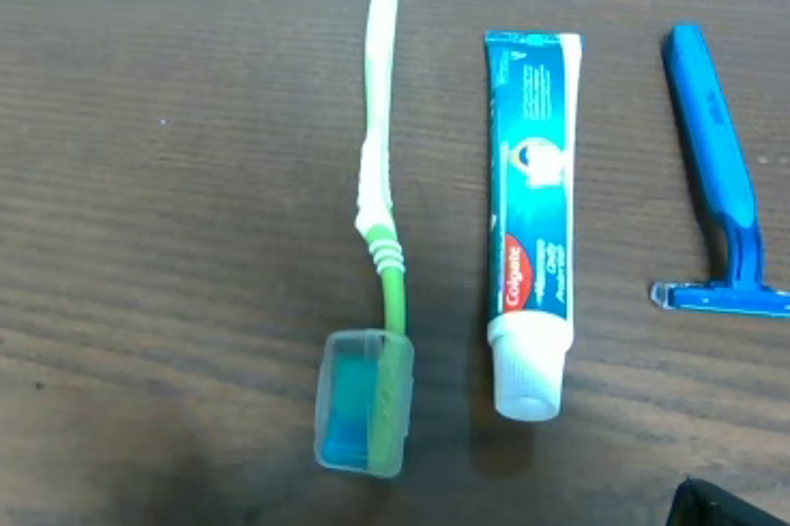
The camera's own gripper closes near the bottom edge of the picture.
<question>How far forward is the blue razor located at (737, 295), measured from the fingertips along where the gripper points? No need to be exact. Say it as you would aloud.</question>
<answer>one hundred one millimetres</answer>
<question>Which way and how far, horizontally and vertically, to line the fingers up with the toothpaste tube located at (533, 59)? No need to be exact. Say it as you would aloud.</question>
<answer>seventy-three millimetres right / thirty-five millimetres up</answer>
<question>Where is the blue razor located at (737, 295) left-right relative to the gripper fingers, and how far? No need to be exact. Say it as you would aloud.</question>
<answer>one hundred nineteen millimetres right</answer>
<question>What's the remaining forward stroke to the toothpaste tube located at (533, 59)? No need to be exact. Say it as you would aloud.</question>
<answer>one hundred seventy-one millimetres</answer>
